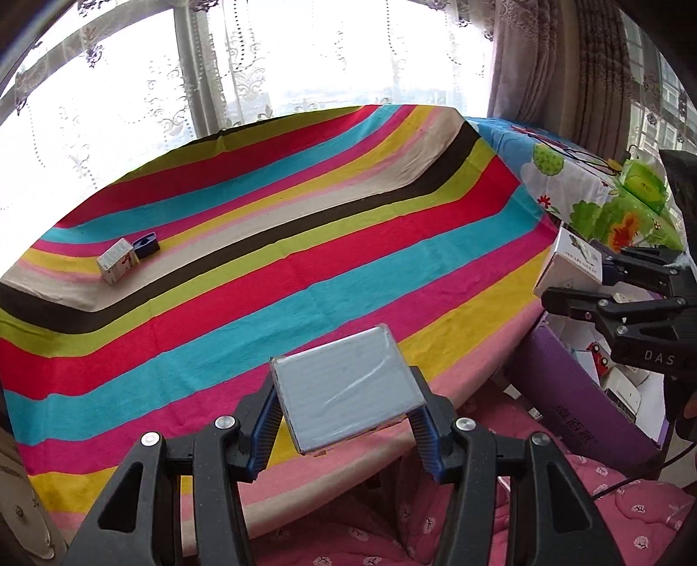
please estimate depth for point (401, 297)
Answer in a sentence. Relative to the camera, point (401, 297) sits at a depth of 26.1 cm.
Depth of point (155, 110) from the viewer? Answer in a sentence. Point (155, 110) is at a depth of 35.0 cm.
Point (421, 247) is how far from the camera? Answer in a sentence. The camera is separated from point (421, 247) by 31.5 cm.
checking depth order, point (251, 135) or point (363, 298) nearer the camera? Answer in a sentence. Of point (251, 135) and point (363, 298), the shallower in depth is point (363, 298).
